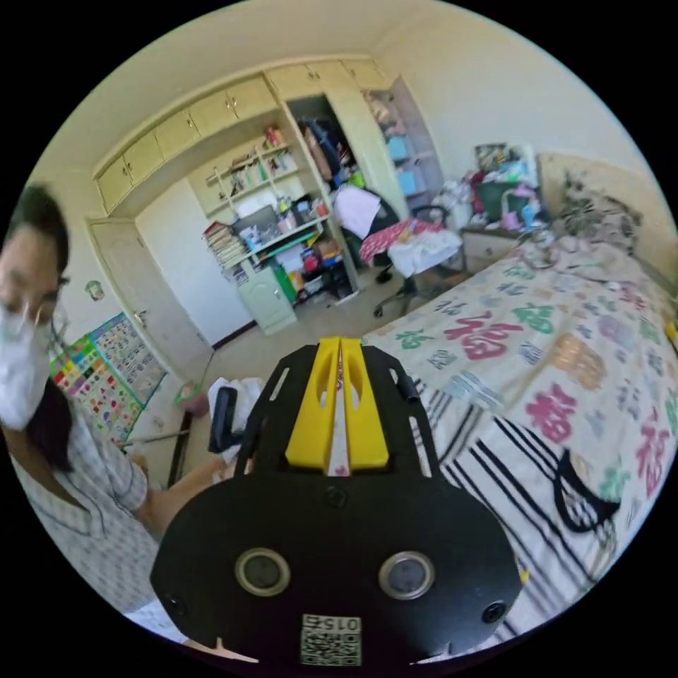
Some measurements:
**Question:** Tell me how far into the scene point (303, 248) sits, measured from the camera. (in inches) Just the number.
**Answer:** 69.6

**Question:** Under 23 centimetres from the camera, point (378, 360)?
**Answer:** yes

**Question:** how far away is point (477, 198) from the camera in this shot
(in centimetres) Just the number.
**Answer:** 90.7

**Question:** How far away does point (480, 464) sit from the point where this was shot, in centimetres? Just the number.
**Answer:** 21.2

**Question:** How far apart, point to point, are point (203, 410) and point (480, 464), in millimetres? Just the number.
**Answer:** 1643

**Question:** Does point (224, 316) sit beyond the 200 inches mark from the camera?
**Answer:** no

